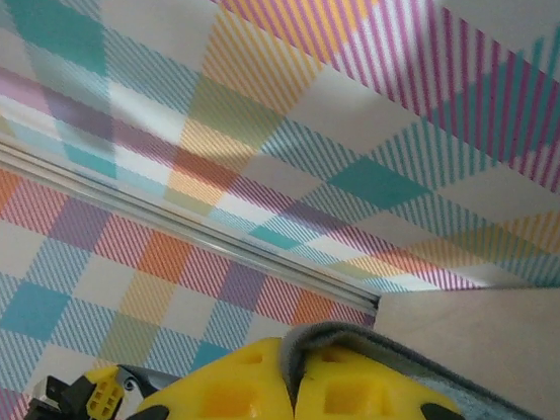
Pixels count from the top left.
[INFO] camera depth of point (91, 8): 12.7 inches
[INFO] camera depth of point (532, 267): 19.9 inches
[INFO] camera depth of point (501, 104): 10.9 inches
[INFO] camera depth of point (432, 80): 10.9 inches
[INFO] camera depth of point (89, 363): 28.7 inches
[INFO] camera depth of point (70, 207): 30.7 inches
